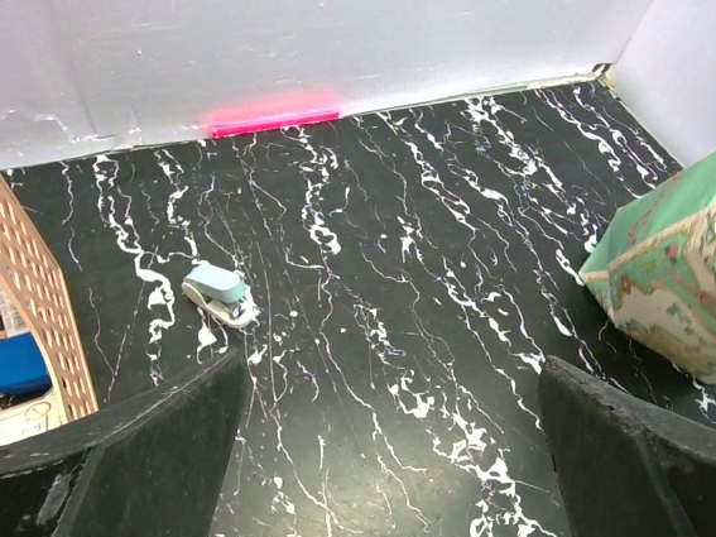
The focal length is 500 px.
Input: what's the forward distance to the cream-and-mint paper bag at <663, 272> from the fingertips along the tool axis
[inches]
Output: 7.0 inches.
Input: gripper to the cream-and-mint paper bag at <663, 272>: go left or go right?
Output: Right.
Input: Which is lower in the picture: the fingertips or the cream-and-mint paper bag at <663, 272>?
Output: The fingertips.
